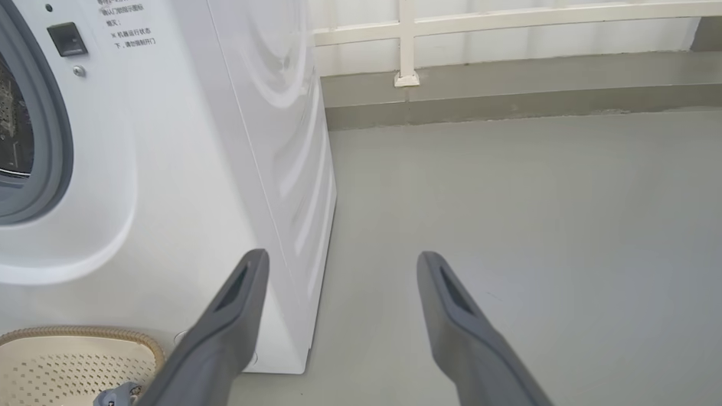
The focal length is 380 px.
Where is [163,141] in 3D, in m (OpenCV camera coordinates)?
(-0.132, -0.042, 0.242)

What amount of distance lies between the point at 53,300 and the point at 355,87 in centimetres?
75.6

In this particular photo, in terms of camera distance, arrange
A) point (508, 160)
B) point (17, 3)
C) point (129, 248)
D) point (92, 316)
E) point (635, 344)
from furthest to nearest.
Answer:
1. point (508, 160)
2. point (635, 344)
3. point (92, 316)
4. point (129, 248)
5. point (17, 3)

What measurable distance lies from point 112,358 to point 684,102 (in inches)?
44.72

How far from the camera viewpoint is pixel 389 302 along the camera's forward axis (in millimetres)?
532

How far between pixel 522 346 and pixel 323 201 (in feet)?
1.08

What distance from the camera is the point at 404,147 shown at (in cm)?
82.3

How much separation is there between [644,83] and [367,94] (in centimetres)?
58.7

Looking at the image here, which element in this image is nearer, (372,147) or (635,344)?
(635,344)

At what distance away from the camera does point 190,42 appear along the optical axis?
208 mm

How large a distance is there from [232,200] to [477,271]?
1.328ft

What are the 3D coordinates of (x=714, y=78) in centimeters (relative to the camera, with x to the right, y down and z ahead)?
(74.4, -26.3, 81.3)

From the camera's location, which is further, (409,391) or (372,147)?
(372,147)

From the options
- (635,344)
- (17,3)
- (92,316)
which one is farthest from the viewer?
(635,344)

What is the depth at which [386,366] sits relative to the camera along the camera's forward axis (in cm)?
46.3

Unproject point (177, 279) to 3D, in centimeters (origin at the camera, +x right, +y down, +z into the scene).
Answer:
(-16.9, 7.1, 33.4)

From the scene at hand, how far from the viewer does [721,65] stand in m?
0.86

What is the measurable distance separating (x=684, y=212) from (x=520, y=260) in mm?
277

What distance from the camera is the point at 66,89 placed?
0.798 feet

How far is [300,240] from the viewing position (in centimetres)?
43.8

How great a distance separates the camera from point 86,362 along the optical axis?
430 millimetres

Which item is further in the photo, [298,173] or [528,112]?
[528,112]

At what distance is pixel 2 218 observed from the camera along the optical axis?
0.32 meters
